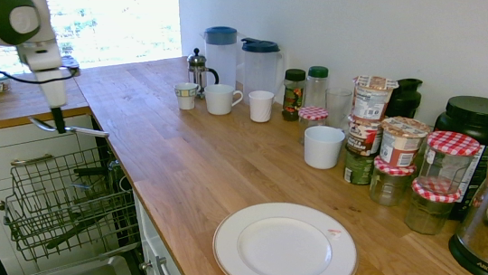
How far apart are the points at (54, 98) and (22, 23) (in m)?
0.15
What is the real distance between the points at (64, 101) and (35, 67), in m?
0.08
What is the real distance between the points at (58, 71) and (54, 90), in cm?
4.2
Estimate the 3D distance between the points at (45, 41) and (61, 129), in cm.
21.6
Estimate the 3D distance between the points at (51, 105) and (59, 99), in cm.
2.1
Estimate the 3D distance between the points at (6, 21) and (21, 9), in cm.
4.0
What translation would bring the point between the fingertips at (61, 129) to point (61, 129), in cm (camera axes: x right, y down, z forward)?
0.5, 0.2, -1.0
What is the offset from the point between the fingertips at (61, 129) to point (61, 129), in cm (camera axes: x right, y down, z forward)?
0.3, 0.2, -1.1
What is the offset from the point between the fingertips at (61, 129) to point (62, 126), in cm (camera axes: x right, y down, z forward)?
0.9, -0.7, -1.4
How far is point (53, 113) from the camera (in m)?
0.82
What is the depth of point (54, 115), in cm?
82.5
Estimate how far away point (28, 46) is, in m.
0.71
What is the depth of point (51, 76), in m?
0.71
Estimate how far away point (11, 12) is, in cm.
61.2
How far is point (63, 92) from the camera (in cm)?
73.4
